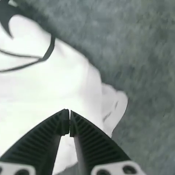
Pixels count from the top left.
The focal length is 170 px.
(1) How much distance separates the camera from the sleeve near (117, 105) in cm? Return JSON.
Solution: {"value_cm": 19.9}
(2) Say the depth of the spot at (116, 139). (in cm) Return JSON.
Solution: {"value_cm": 21.0}
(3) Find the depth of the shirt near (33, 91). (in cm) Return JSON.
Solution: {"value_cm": 16.8}
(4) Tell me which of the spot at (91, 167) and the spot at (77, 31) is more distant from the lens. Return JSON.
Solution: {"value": "spot at (77, 31)"}
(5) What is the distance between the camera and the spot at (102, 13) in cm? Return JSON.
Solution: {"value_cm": 17.3}
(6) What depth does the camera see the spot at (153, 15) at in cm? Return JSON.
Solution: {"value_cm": 18.5}
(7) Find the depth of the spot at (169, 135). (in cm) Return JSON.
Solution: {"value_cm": 22.5}
